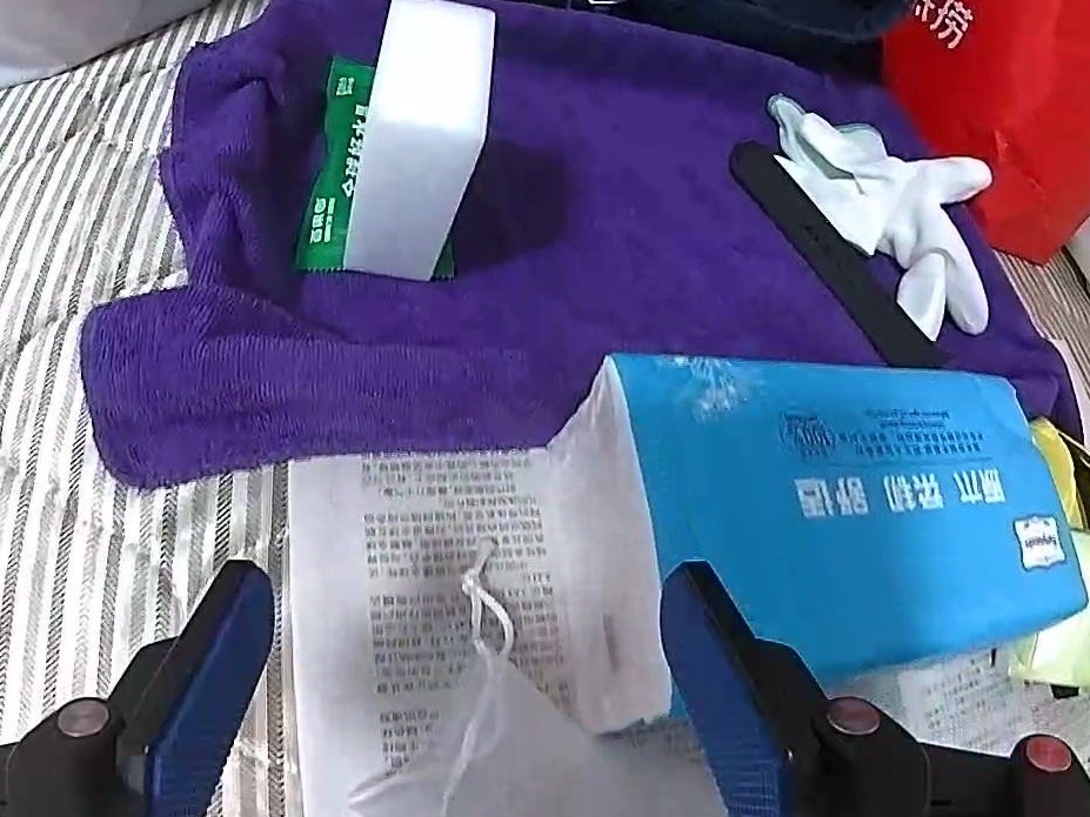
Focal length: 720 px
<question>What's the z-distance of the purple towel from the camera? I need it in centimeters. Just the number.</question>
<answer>27.3</answer>
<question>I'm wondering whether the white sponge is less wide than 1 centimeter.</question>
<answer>No</answer>
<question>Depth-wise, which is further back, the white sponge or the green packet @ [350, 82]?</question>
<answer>green packet</answer>
